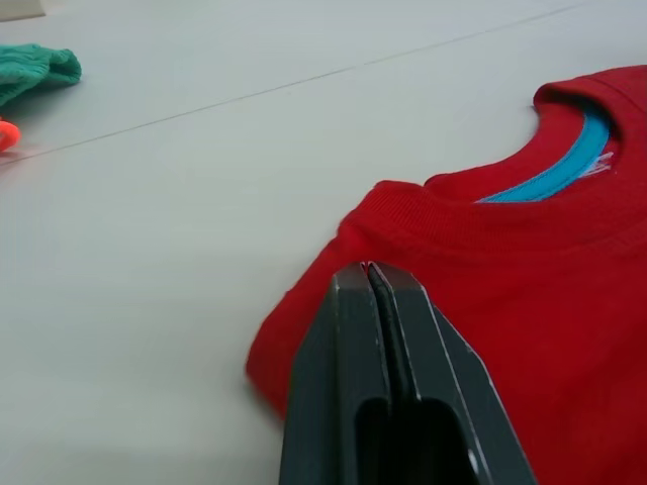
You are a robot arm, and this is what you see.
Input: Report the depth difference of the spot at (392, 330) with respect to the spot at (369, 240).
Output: -0.052 meters
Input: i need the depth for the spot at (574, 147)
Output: 0.152 meters
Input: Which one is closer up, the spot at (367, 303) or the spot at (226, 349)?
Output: The spot at (367, 303)
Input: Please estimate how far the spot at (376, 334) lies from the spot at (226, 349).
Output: 0.057 meters
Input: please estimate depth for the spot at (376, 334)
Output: 0.064 meters
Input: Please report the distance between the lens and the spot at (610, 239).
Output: 0.117 meters
